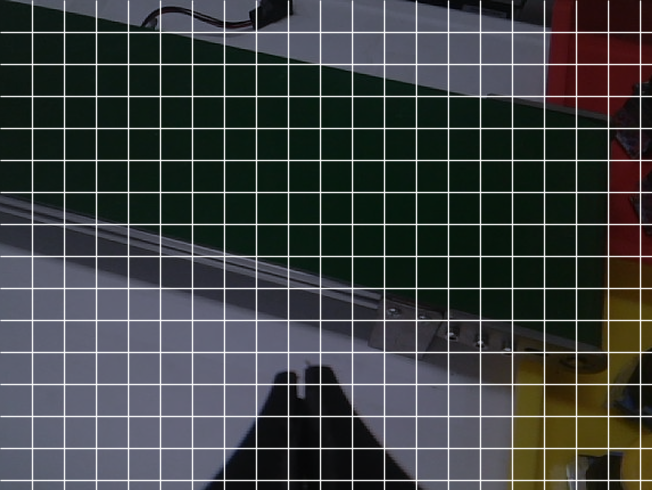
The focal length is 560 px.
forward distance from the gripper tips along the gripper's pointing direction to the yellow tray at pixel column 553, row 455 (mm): 162
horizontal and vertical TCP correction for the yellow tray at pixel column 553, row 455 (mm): 139 to the right, 143 down
